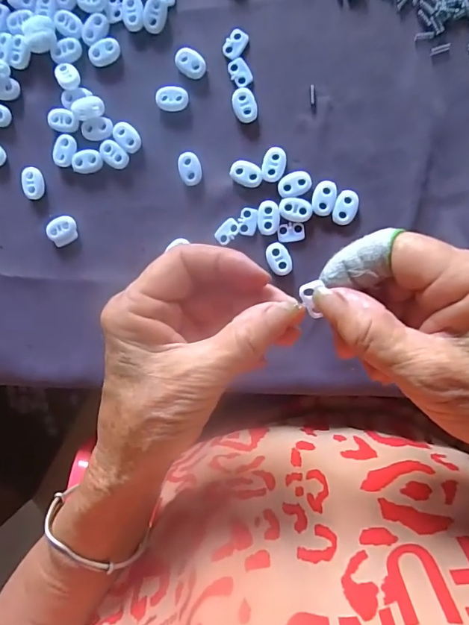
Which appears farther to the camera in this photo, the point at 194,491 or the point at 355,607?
the point at 194,491

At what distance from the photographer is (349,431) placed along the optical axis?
314 millimetres

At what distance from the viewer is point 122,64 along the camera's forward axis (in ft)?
0.999

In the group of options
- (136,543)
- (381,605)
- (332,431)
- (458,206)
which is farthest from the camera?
(332,431)

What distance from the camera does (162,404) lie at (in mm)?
191

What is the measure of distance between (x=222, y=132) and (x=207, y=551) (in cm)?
25.7

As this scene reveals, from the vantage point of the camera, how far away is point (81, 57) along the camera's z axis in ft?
0.995

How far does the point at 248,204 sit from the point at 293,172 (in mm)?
37

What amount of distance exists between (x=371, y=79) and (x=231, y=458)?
0.270 metres

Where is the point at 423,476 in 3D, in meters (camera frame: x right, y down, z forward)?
(0.111, 0.097, 0.253)

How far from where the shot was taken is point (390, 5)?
0.913 feet

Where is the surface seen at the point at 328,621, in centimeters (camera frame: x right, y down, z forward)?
(4.0, 13.2, 18.4)

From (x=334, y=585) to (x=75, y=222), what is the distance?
278 millimetres

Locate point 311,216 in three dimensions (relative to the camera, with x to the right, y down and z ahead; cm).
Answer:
(5.3, -6.5, 29.4)

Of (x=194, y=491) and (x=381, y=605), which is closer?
(x=381, y=605)

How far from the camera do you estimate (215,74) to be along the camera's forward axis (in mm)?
295

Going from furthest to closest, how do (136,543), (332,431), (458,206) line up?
(332,431) > (458,206) > (136,543)

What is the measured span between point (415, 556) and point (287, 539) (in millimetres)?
61

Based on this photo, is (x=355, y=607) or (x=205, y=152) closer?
(x=355, y=607)

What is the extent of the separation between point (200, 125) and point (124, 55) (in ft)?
0.242

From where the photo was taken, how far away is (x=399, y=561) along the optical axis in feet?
0.665

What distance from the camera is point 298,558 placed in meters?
0.214

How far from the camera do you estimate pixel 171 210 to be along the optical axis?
1.011 ft
